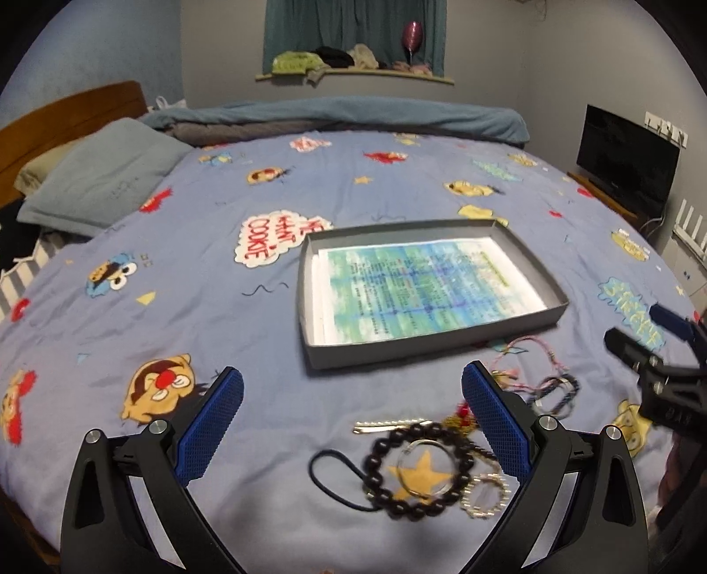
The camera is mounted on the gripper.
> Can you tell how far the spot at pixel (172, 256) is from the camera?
362 millimeters
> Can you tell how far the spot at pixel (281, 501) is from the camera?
149 millimeters
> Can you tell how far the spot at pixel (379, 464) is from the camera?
167 millimeters
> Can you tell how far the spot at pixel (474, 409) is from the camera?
93 millimeters
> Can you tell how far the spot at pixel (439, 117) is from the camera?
960 millimeters
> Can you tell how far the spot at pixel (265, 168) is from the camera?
648 millimeters
